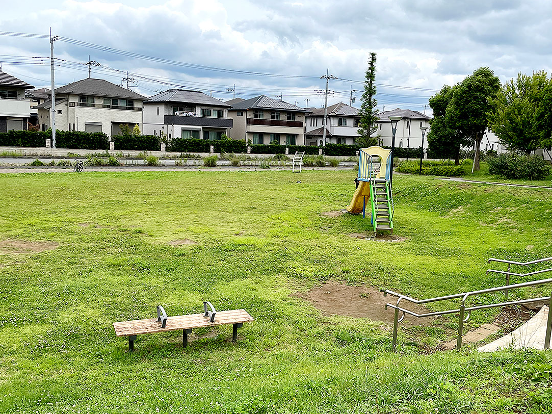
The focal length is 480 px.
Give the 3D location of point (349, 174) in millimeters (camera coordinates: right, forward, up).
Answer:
(6282, 40762, 2815)

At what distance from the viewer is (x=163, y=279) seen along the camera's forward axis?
10709 millimetres

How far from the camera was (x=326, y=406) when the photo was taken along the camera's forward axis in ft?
15.9

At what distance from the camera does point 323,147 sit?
62638mm

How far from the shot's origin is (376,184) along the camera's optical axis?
19.0m

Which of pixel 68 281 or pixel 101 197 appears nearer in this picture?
pixel 68 281

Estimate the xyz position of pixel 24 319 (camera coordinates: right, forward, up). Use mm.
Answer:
(-4297, 8200, -1922)

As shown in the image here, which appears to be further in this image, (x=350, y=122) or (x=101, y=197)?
(x=350, y=122)

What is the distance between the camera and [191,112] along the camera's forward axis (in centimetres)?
6384

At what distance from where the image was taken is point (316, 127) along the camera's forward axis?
7895 centimetres

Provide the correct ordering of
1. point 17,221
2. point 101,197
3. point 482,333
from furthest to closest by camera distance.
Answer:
point 101,197, point 17,221, point 482,333

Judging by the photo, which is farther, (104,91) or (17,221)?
(104,91)

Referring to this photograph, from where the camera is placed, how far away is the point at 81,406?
5401 mm

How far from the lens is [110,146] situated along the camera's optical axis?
5027cm

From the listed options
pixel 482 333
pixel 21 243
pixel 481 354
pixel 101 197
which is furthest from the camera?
pixel 101 197

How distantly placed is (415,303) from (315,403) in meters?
3.08

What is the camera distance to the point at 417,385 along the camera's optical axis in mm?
5031

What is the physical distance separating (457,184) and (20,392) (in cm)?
2209

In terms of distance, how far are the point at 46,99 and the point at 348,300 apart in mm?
72200

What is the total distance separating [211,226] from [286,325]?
8.92 m

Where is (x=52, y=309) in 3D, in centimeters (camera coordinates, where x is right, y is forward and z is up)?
(-405, 869, -186)

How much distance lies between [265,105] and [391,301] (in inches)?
2368

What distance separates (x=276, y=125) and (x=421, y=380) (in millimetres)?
64248
